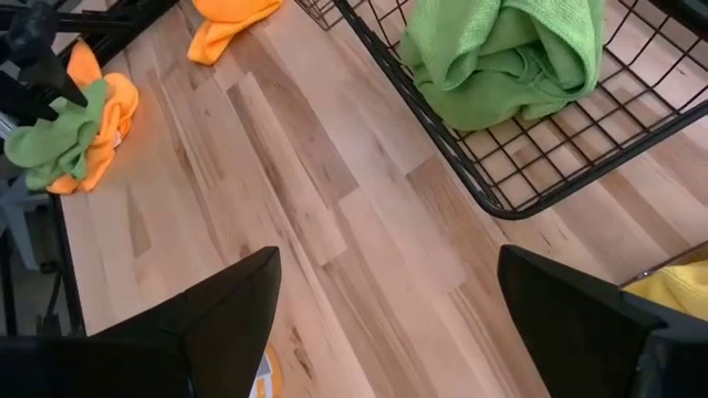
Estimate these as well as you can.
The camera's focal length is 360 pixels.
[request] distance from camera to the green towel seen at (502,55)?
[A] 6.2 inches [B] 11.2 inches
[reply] [B] 11.2 inches
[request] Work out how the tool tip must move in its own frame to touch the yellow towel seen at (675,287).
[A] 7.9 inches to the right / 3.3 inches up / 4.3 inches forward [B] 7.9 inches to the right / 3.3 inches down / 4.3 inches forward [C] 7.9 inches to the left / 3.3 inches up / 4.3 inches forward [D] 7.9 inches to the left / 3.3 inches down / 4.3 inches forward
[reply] [B] 7.9 inches to the right / 3.3 inches down / 4.3 inches forward
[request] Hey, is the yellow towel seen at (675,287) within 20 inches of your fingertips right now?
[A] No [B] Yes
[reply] [B] Yes
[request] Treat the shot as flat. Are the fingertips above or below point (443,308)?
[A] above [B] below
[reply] [A] above
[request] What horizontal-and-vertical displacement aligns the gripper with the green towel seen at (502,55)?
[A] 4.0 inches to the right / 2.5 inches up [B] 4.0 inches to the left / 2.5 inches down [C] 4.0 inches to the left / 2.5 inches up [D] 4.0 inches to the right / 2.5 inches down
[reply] [A] 4.0 inches to the right / 2.5 inches up
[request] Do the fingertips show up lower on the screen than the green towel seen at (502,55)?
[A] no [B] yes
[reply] [B] yes
